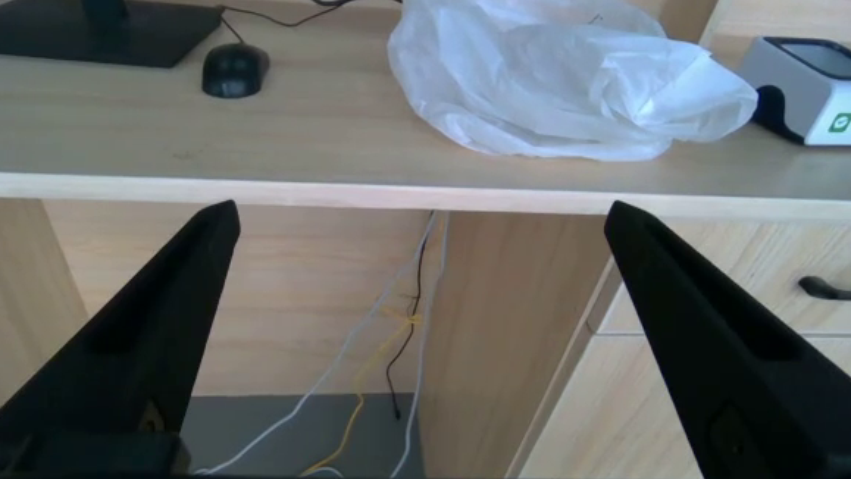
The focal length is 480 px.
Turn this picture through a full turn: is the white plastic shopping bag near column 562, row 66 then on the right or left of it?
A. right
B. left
A.

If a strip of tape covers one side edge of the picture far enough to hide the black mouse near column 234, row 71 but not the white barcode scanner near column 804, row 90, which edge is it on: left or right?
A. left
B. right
A.

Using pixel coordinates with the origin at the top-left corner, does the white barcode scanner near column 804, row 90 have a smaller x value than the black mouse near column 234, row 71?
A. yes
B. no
B.

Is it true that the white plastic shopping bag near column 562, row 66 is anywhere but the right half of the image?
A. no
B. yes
A.

